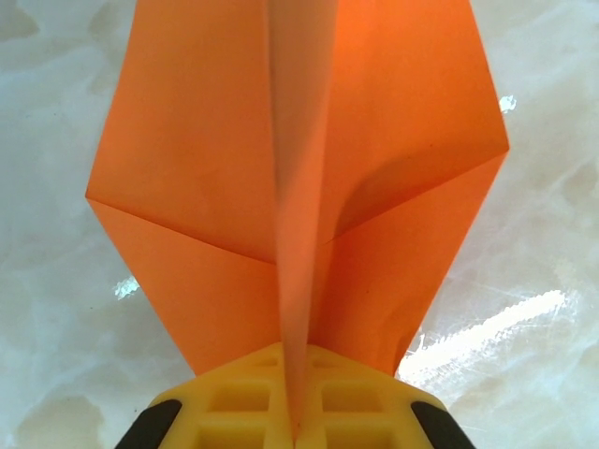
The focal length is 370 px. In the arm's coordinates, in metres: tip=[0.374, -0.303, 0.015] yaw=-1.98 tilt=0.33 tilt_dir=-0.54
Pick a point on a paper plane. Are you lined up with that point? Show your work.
Paper plane: at (206, 159)
Going straight down, the gripper lands at: (296, 362)
Error right in the image ≈ -0.021 m
Error up in the image ≈ 0.051 m
Image right, in the arm's axes = (cos(yaw), sin(yaw)) = (cos(-1.98), sin(-1.98)) = (-0.398, -0.917)
Image up, in the arm's axes = (-sin(yaw), cos(yaw)) = (0.917, -0.398)
Move = error right × image right + error up × image up = -0.021 × (-0.398, -0.917) + 0.051 × (0.917, -0.398) = (0.055, -0.001) m
Target = tip + move = (0.374, -0.303) + (0.055, -0.001) = (0.429, -0.304) m
Length of the move = √(0.055² + (-0.001)²) = 0.055 m
Lined up (within 0.02 m)? 0.055 ≥ 0.02, so no
